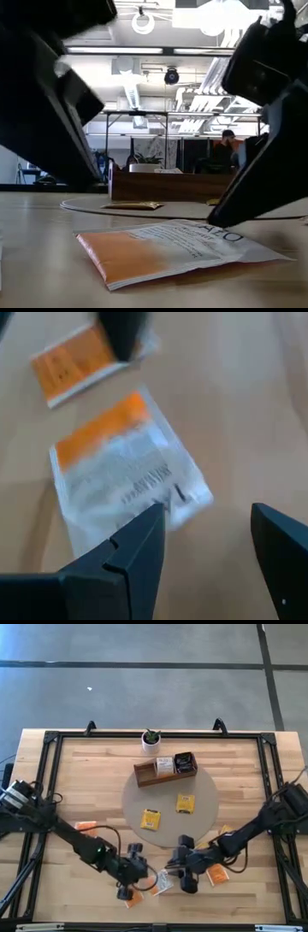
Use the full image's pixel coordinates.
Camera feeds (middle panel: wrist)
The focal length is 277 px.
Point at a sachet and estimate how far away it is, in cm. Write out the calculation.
Pixel: (123, 469)
Endpoints: (64, 520), (180, 442)
Apparent size = √((180 − 64)² + (520 − 442)²) = 140 px
True size ≈ 6.7 cm
Depth = focal length × true size ÷ apparent size = 277 × 6.7 ÷ 140 = 13.3 cm
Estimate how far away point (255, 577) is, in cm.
10.0
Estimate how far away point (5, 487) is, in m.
0.152
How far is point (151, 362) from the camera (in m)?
0.172
